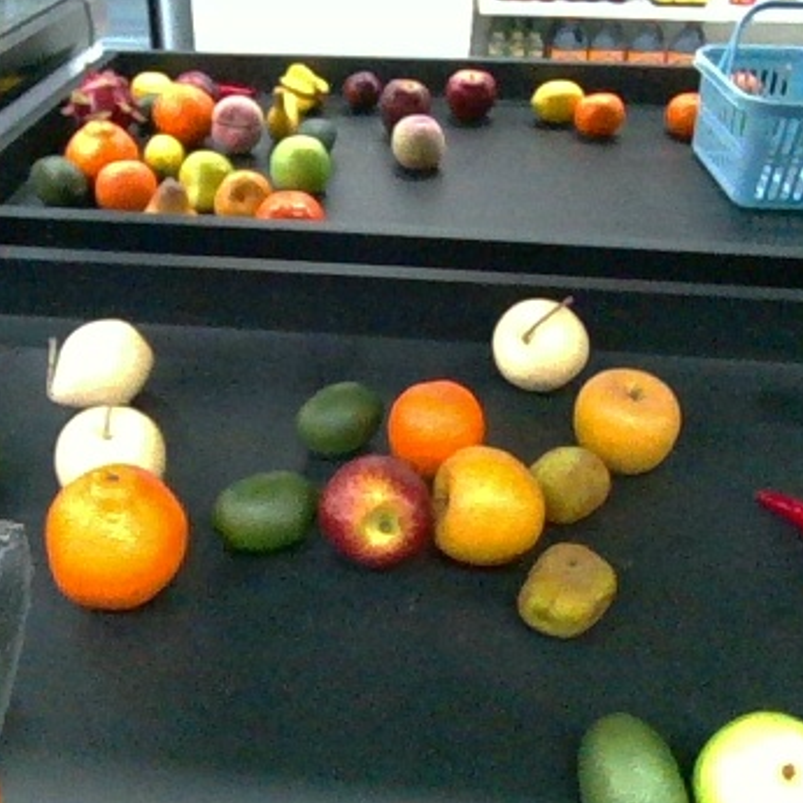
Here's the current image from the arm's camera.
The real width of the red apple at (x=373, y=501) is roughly 8.2 cm.
